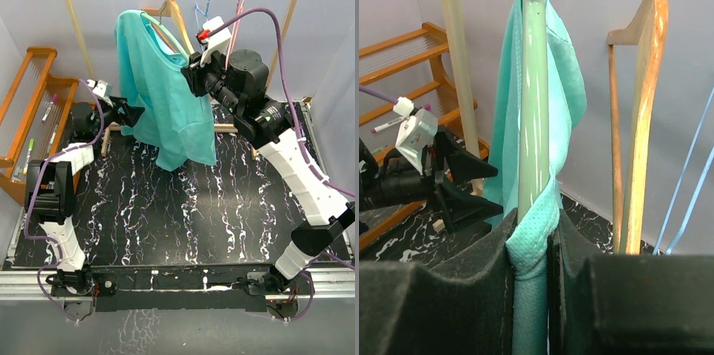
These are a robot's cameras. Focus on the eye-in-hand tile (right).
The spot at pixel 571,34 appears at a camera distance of 20.5 in.
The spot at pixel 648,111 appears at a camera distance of 9.2 in.
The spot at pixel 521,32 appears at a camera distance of 6.0 in.
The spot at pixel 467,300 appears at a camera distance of 2.0 in.
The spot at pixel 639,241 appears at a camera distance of 8.6 in.
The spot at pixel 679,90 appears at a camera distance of 18.4 in.
